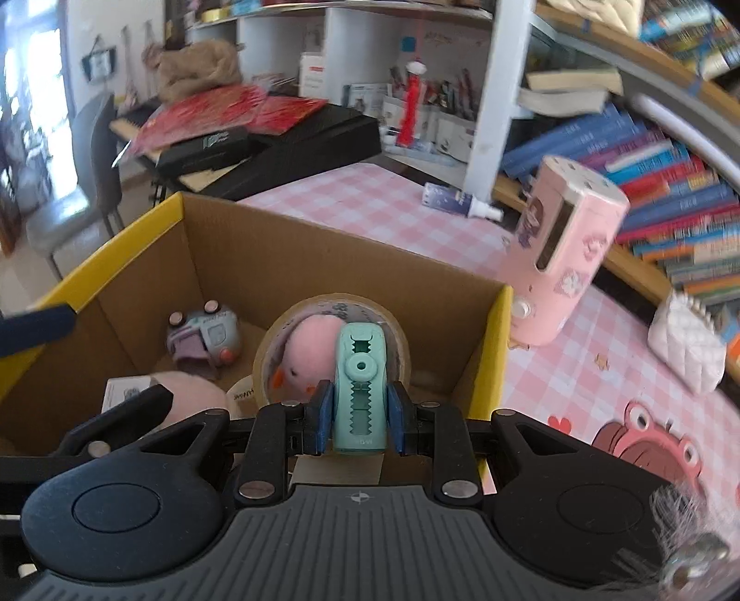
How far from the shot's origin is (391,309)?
0.211 metres

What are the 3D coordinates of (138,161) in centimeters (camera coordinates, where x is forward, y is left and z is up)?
(59.2, 47.8, 31.8)

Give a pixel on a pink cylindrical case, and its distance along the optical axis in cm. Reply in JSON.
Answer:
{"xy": [562, 259], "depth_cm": 22.8}

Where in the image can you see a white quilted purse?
(689, 342)

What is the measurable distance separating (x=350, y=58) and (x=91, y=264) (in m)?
0.699

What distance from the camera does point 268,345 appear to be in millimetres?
174

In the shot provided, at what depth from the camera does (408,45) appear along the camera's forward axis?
656 mm

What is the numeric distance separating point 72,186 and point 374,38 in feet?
4.771

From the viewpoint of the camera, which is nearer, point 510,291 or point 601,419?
point 510,291

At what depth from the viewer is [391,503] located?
5.3 centimetres

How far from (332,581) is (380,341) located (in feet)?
0.366

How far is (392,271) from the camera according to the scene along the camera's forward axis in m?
0.194

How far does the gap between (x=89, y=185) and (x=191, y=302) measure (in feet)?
4.017

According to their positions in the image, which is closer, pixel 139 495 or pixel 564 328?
pixel 139 495

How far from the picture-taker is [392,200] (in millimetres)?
467

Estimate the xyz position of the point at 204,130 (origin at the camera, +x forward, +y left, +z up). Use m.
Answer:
(0.537, 0.288, 0.330)

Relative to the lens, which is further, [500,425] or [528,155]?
[528,155]

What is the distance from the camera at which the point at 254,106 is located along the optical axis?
57.9cm

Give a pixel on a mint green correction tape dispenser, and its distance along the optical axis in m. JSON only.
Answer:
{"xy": [361, 383], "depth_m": 0.133}

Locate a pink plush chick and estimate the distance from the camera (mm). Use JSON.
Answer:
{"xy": [301, 358], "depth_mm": 179}

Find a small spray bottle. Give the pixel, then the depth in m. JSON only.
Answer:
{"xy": [462, 204], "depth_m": 0.439}

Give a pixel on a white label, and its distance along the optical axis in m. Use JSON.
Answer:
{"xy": [123, 390], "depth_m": 0.136}

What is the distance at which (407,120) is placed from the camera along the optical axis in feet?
1.537
